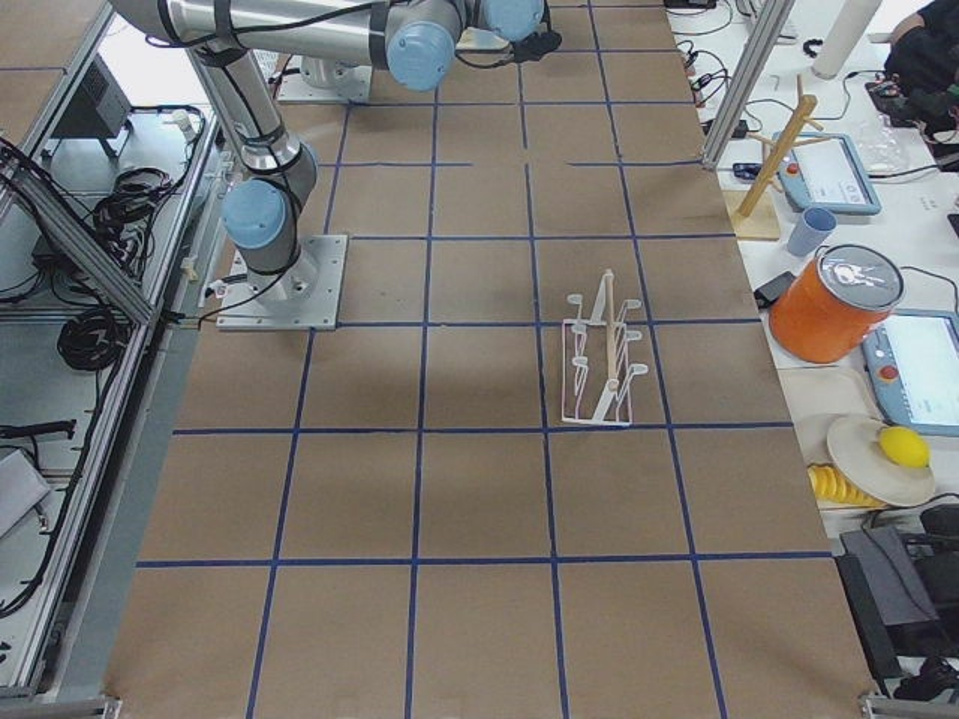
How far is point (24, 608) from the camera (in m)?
1.507
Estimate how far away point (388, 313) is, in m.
1.194
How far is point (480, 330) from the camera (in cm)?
117.6
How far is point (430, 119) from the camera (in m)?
1.502
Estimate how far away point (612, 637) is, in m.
0.886
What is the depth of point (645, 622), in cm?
89.4
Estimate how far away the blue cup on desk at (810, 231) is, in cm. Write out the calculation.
True size ≈ 12.5 cm
Edges: (792, 252), (828, 210)
Size in pixels = √((828 − 792)² + (252 − 210)²) = 55 px
Focal length ≈ 550 px
Distance from the camera = focal length × true size ÷ size in pixels = 550 × 12.5 ÷ 55 = 125.0 cm
